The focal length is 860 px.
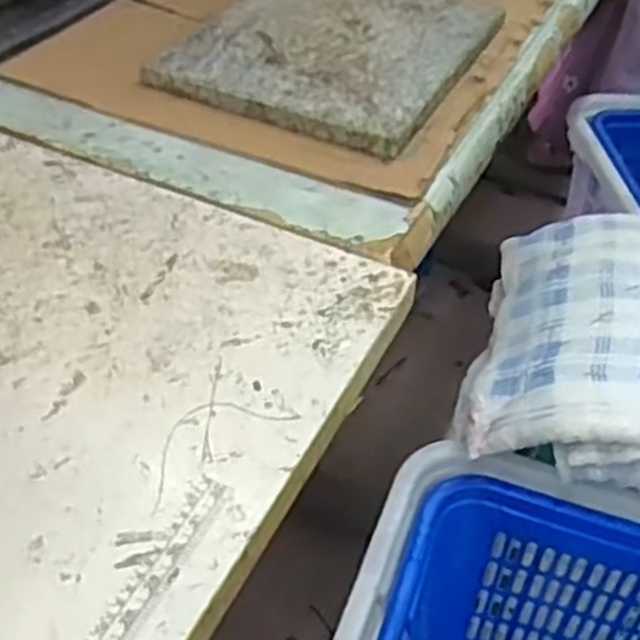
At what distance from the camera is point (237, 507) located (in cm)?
57.3

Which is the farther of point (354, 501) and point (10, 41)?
point (354, 501)

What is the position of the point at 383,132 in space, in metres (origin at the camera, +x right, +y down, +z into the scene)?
(0.065, -0.189, 0.879)

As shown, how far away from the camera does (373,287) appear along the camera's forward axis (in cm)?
74.4

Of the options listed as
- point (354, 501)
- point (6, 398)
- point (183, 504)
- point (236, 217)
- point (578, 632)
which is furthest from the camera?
point (354, 501)

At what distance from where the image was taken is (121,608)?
519mm

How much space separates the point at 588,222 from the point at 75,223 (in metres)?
0.73

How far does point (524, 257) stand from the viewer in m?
1.20

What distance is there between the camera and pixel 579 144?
5.441 ft

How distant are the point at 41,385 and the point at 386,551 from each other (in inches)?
17.99

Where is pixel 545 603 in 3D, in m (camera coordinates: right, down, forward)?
(0.298, 0.375, 1.110)

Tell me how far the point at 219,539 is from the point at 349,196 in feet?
1.29

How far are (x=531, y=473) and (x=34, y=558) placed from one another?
2.099ft

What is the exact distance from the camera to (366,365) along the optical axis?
2.249 ft

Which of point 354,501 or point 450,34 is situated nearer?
point 450,34

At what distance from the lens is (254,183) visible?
849 mm

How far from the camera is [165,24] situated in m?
1.07

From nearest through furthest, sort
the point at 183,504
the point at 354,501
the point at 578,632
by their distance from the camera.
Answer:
the point at 183,504 < the point at 578,632 < the point at 354,501

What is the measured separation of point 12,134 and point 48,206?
130mm

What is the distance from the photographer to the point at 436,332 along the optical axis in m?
1.83

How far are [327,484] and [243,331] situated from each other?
2.448ft

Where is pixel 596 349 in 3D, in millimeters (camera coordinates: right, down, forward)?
(326, 35, 997)
